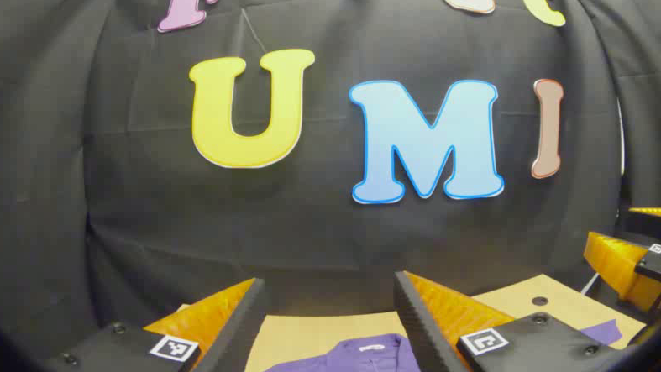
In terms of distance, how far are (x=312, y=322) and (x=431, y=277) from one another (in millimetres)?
346

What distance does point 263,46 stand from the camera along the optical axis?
2.030 feet

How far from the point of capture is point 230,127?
2.047ft

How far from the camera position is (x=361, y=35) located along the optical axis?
1.924 feet

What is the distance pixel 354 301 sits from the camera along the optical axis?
0.666 meters

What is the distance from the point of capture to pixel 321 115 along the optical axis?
0.614 m

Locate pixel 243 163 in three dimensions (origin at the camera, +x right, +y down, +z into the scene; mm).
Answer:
(-211, -60, 628)

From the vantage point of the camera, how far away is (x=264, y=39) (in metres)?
0.618

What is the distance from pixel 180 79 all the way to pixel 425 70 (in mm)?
676

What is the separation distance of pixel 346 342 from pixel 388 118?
60.7cm

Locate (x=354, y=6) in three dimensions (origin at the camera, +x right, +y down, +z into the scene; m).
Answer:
(0.069, -0.557, 0.582)

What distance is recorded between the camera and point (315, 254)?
643mm

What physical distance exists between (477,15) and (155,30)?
1.036 meters

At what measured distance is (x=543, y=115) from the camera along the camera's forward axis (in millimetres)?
554

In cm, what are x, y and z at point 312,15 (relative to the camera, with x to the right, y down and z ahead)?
(-5.0, -53.6, 60.6)

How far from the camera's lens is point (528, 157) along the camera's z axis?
60.3 centimetres

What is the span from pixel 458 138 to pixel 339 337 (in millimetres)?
631

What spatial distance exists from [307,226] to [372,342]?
14.14 inches
